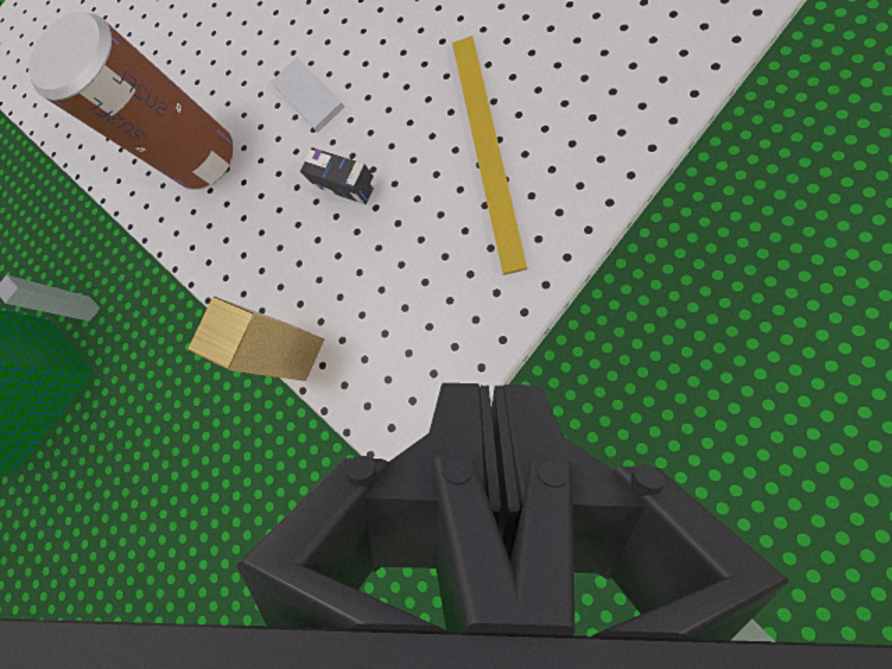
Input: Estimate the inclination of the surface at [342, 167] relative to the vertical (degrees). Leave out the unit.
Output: 90
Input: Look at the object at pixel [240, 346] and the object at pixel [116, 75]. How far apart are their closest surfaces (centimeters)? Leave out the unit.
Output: 15.9
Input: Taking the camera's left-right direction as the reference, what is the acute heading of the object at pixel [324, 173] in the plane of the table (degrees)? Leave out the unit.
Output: 25
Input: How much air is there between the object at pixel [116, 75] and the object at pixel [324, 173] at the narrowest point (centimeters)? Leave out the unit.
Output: 9.1
